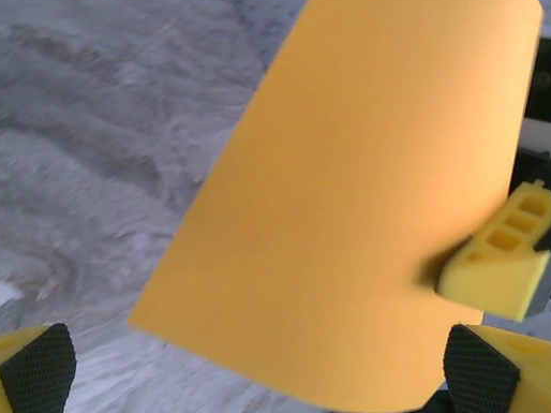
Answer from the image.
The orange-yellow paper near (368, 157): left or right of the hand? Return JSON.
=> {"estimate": "right"}
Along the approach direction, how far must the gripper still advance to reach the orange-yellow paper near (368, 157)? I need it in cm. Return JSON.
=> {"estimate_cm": 6.2}
